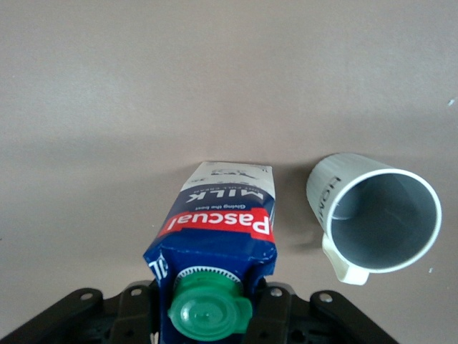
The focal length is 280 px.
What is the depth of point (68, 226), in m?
0.328
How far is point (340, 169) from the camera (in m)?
0.229
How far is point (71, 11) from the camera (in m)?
0.274
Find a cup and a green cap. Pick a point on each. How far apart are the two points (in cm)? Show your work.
Cup: pixel (377, 211), depth ≈ 26.9 cm
Green cap: pixel (209, 311), depth ≈ 11.0 cm
Gap in the image plane ≈ 15.2 cm
Depth gap = 26.9 − 11.0 = 15.9 cm
Total distance = √(gap in the image plane² + depth gap²) = √(15.2² + 15.9²) = 22.0 cm
